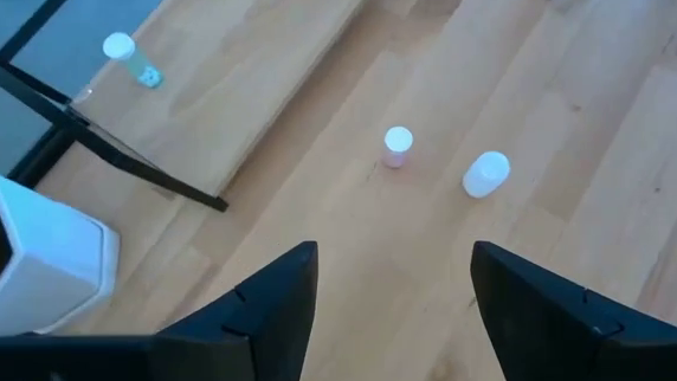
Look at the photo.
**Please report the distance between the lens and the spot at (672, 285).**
The camera sees the spot at (672, 285) at a depth of 37.1 centimetres.

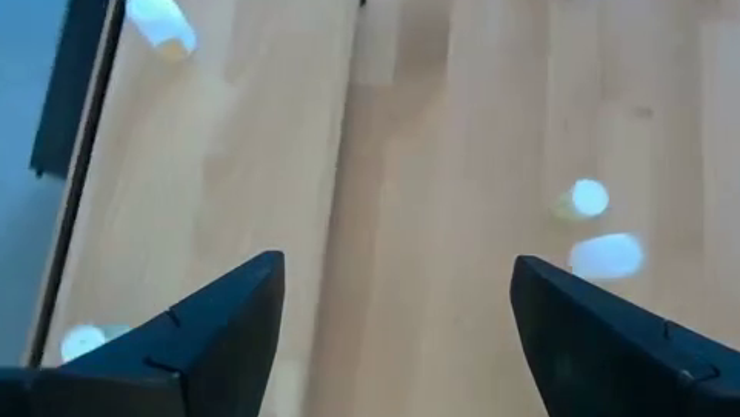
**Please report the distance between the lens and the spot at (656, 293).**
The camera sees the spot at (656, 293) at a depth of 42.7 centimetres.

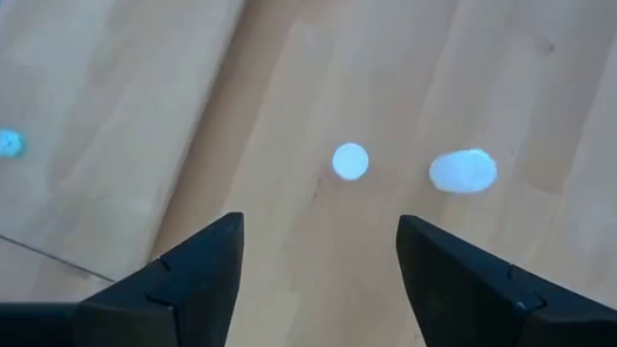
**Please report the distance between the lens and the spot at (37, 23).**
The camera sees the spot at (37, 23) at a depth of 30.4 centimetres.

